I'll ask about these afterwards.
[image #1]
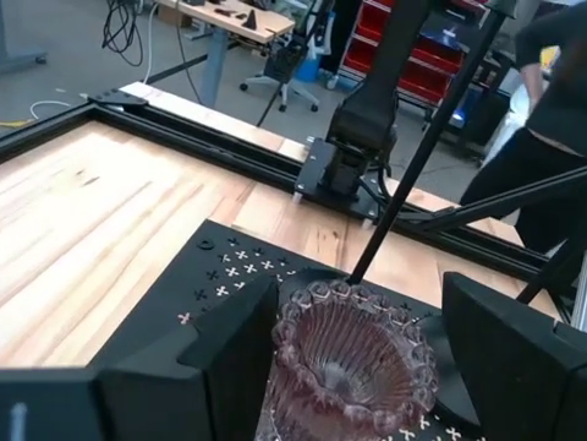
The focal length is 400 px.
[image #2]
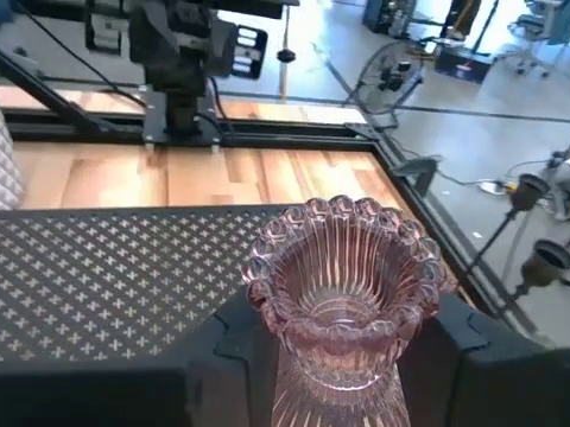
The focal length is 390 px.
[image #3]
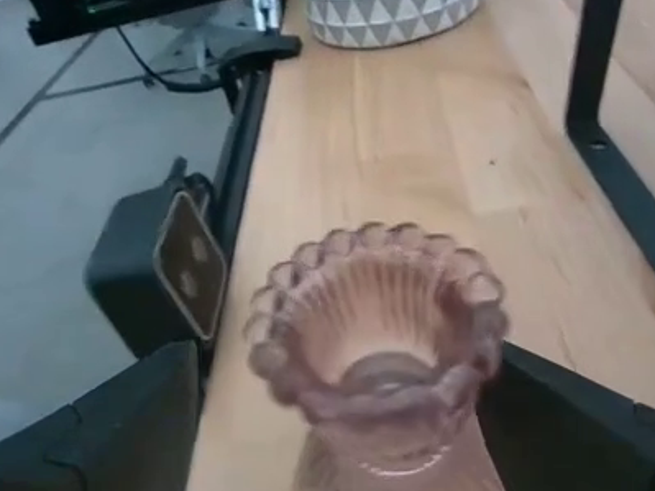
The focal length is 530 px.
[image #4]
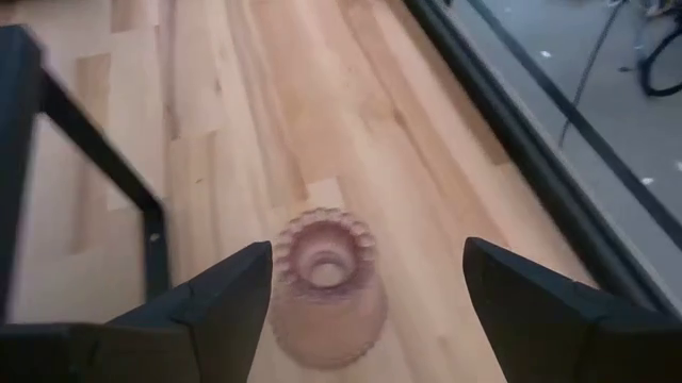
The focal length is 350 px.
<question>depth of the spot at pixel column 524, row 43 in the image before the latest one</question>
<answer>It's about 0.332 m away.</answer>
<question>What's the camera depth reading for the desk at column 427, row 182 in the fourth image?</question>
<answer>Estimated at 0.251 m.</answer>
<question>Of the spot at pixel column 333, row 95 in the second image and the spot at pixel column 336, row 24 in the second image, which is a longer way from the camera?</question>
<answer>the spot at pixel column 336, row 24 in the second image</answer>
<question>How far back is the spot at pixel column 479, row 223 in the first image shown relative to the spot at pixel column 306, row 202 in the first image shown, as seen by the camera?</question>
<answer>0.115 m.</answer>
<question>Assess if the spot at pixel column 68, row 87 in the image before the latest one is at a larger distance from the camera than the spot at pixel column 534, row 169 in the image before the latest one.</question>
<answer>Yes.</answer>
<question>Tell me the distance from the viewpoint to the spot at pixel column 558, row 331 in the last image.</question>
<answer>The spot at pixel column 558, row 331 in the last image sits about 0.067 m away.</answer>
